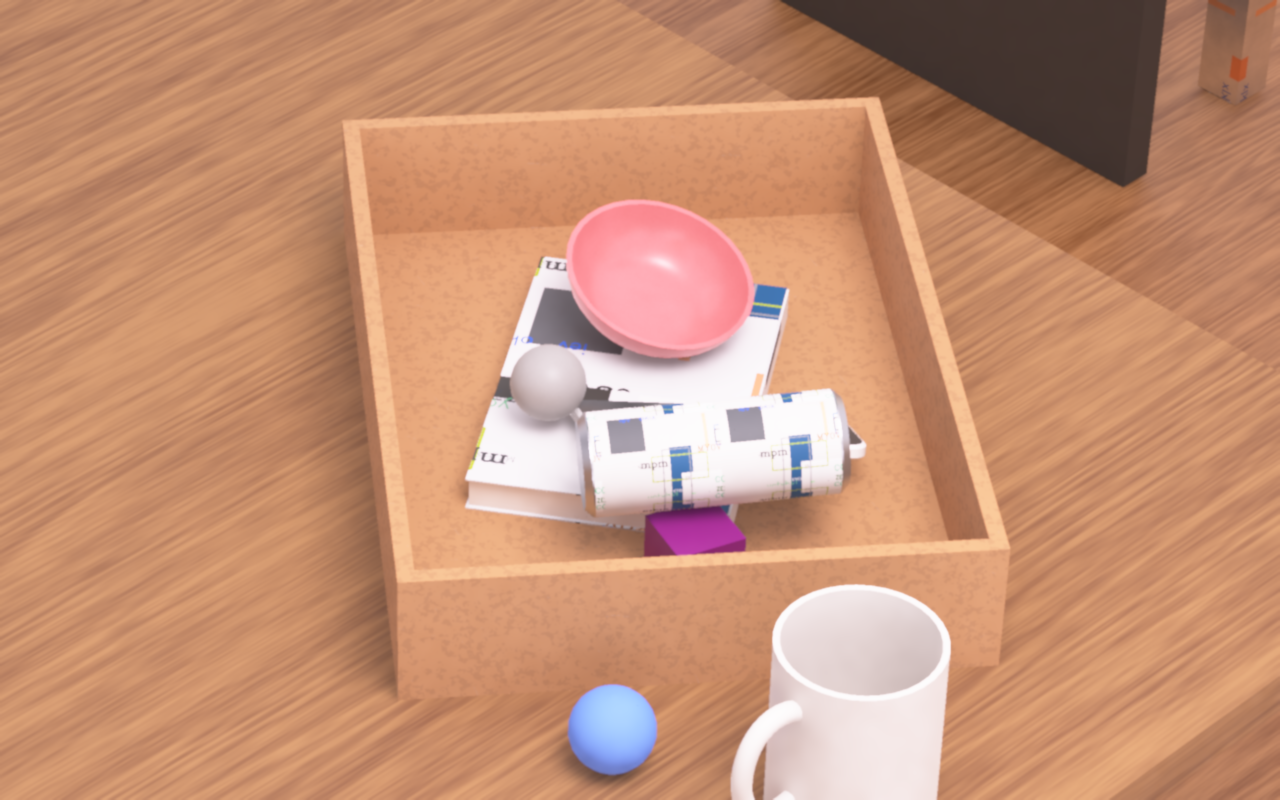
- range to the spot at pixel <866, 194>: 250 centimeters.
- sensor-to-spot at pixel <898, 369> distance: 241 centimeters.
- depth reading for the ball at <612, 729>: 212 centimeters.
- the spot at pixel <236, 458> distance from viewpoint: 234 centimeters.
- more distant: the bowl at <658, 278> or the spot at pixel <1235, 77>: The spot at pixel <1235, 77>.
